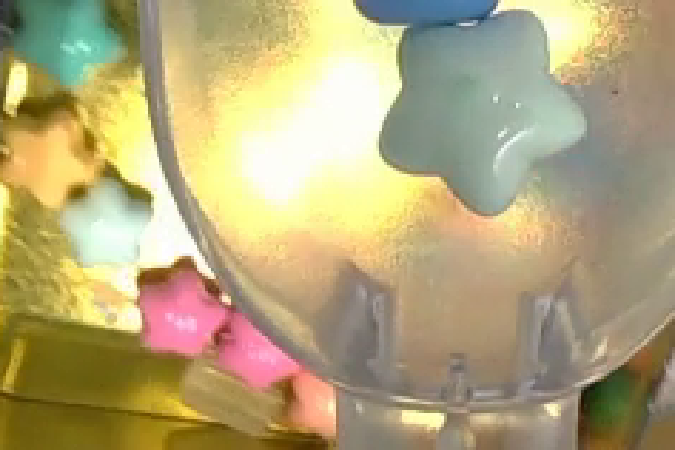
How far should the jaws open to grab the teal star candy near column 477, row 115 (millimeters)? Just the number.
16
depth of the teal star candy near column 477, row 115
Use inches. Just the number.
4
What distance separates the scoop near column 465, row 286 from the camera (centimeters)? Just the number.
10
